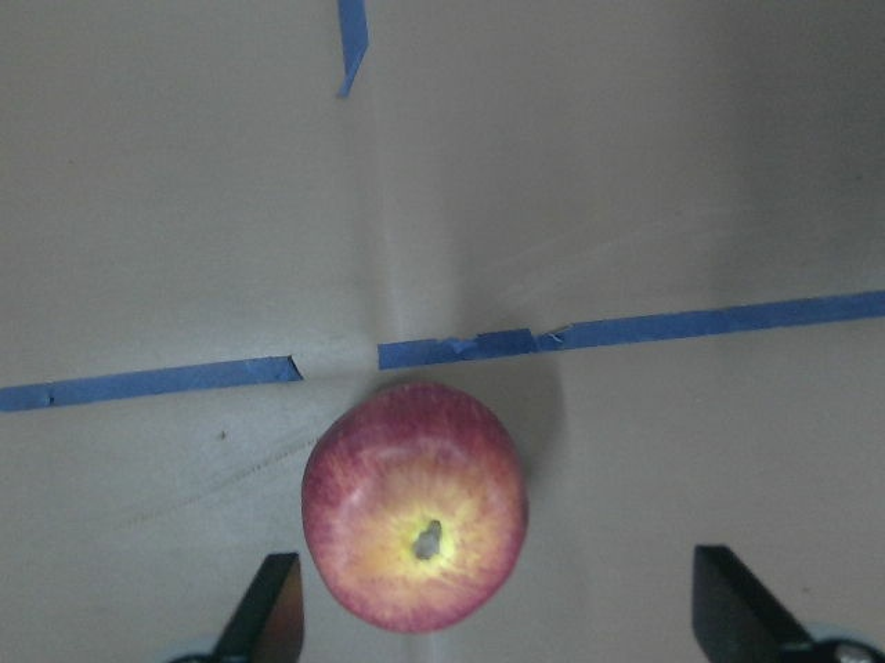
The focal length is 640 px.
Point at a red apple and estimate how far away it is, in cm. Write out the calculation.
Position in the image: (416, 504)
Edges: (363, 403), (469, 613)
Size in pixels = √((469 − 363)² + (613 − 403)²) = 235 px
Actual size ≈ 7.2 cm
Distance = focal length × actual size ÷ size in pixels = 640 × 7.2 ÷ 235 = 19.6 cm
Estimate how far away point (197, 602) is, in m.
0.260
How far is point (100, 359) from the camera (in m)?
0.253
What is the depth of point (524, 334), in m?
0.246
